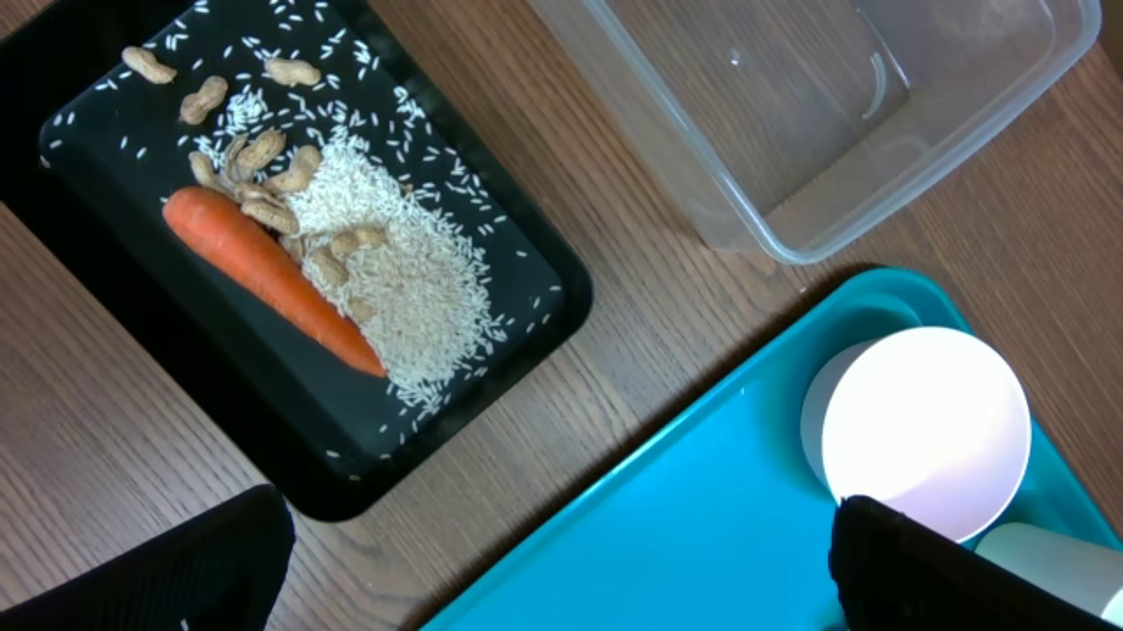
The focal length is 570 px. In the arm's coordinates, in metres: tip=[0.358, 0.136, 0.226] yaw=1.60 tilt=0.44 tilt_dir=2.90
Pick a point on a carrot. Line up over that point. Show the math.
Carrot: at (220, 233)
Spot straight below the gripper: (509, 363)
Offset right in the picture ≈ -0.144 m
Offset up in the picture ≈ 0.067 m
Picture right, in the arm's axes = (cos(yaw), sin(yaw)) = (cos(1.60), sin(1.60)) = (-0.029, 1.000)
Picture up, in the arm's axes = (-sin(yaw), cos(yaw)) = (-1.000, -0.029)
Move = offset right × picture right + offset up × picture up = -0.144 × (-0.029, 1.000) + 0.067 × (-1.000, -0.029) = (-0.063, -0.146) m
Goal = tip + move = (0.358, 0.136) + (-0.063, -0.146) = (0.295, -0.010) m
Length of the move = √((-0.063)² + (-0.146)²) = 0.159 m
Lined up to begin with (within 0.02 m)? 0.159 ≥ 0.02, so no
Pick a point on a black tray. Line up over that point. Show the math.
Black tray: at (299, 409)
Spot straight below the gripper: (509, 363)
Offset right in the picture ≈ -0.115 m
Offset up in the picture ≈ -0.026 m
Picture right, in the arm's axes = (cos(yaw), sin(yaw)) = (cos(1.60), sin(1.60)) = (-0.029, 1.000)
Picture up, in the arm's axes = (-sin(yaw), cos(yaw)) = (-1.000, -0.029)
Move = offset right × picture right + offset up × picture up = -0.115 × (-0.029, 1.000) + (-0.026) × (-1.000, -0.029) = (0.029, -0.114) m
Goal = tip + move = (0.358, 0.136) + (0.029, -0.114) = (0.387, 0.022) m
Length of the move = √(0.029² + (-0.114)²) = 0.118 m
Lined up to begin with (within 0.02 m)? 0.118 ≥ 0.02, so no
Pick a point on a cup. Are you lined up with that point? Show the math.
Cup: at (915, 419)
Spot straight below the gripper: (509, 363)
Offset right in the picture ≈ 0.236 m
Offset up in the picture ≈ -0.032 m
Picture right, in the arm's axes = (cos(yaw), sin(yaw)) = (cos(1.60), sin(1.60)) = (-0.029, 1.000)
Picture up, in the arm's axes = (-sin(yaw), cos(yaw)) = (-1.000, -0.029)
Move = offset right × picture right + offset up × picture up = 0.236 × (-0.029, 1.000) + (-0.032) × (-1.000, -0.029) = (0.025, 0.237) m
Goal = tip + move = (0.358, 0.136) + (0.025, 0.237) = (0.383, 0.373) m
Length of the move = √(0.025² + 0.237²) = 0.238 m
Lined up (within 0.02 m)? 0.238 ≥ 0.02, so no
